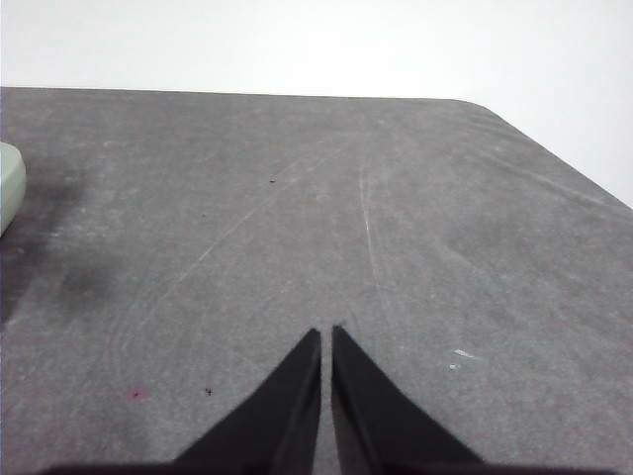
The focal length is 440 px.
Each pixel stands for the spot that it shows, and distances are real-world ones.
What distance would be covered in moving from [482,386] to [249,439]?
0.224 m

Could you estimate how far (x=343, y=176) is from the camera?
1.563 feet

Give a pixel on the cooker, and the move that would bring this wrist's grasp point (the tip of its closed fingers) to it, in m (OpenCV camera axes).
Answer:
(8, 182), offset (-0.216, -0.066, 0.182)

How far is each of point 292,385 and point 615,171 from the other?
0.887 m

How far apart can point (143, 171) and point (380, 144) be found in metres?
0.282

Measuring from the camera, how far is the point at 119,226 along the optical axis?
14.22 inches

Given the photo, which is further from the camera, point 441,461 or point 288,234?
point 288,234

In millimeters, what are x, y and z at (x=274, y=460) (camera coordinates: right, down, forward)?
(-7, 34, 67)

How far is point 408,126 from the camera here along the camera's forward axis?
63.6cm

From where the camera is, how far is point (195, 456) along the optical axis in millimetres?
68

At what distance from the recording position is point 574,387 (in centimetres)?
26.9

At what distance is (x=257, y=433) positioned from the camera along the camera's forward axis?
7.4 centimetres

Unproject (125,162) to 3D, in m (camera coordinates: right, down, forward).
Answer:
(-0.202, -0.074, 0.455)

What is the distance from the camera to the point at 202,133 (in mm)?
540

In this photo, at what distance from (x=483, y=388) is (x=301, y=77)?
1.800ft

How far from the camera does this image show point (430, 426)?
7.6cm

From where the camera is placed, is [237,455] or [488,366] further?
[488,366]

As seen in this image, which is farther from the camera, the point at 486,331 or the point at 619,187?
the point at 619,187
